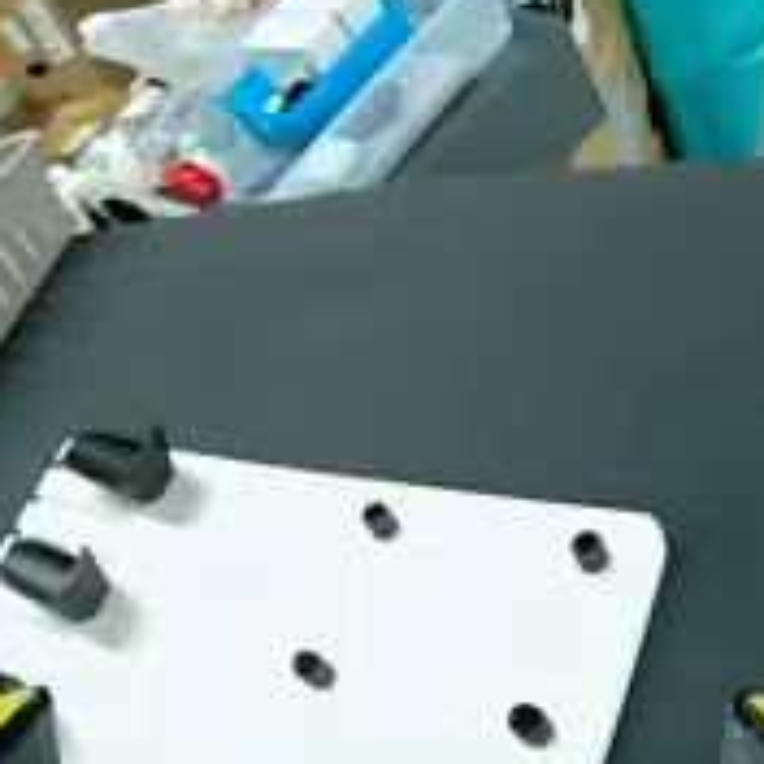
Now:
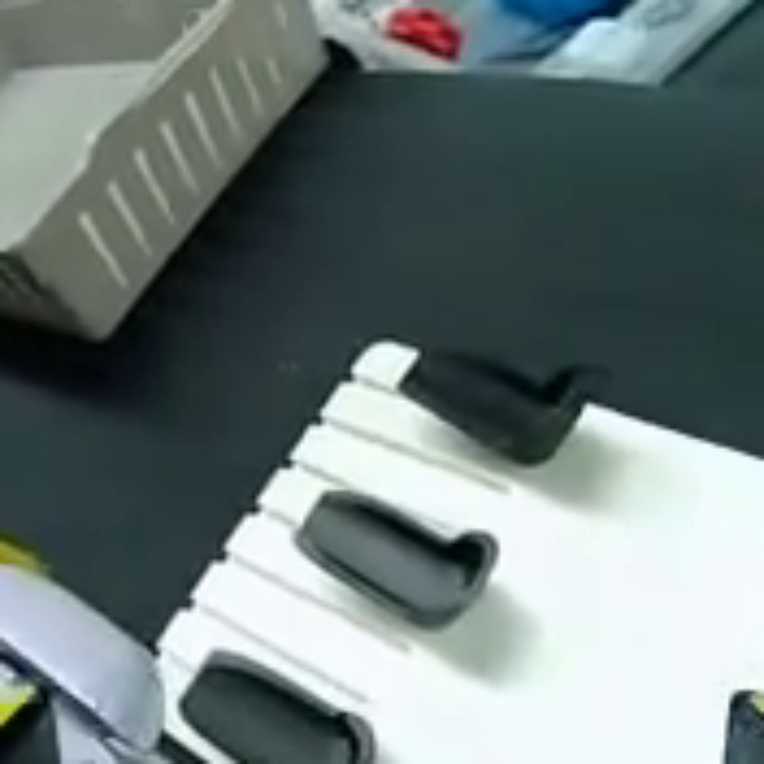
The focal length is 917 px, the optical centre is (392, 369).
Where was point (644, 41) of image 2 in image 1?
[356, 151]
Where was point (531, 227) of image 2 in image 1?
[186, 332]
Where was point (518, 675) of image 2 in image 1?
[135, 642]
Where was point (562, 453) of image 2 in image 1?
[168, 490]
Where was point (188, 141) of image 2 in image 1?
out of view
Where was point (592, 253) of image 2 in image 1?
[222, 343]
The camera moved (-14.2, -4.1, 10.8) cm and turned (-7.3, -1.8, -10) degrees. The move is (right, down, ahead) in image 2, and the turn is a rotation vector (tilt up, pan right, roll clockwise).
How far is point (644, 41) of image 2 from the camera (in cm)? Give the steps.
In image 1: (356, 151)
Lens distortion: too large to triangulate
Estimated depth ≈ 57.6 cm
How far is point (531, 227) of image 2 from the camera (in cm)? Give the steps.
In image 1: (186, 332)
Lens distortion: small
With the camera's turn undone = (186, 332) rotated by (7.3, 1.8, 10) degrees = (233, 182)
Disparity in x = 233 − 531 = -298 px
Pixels from centre = 233 − 392 = -159 px
Depth = (focal length × move right − pixels from centre × move ahead) ÷ disparity = (917 × (-14.2) − (-159) × 10.8) ÷ (-298) = (-13021.4 − (-1717.2)) ÷ (-298) = -11304.2 ÷ (-298) = 37.9 cm
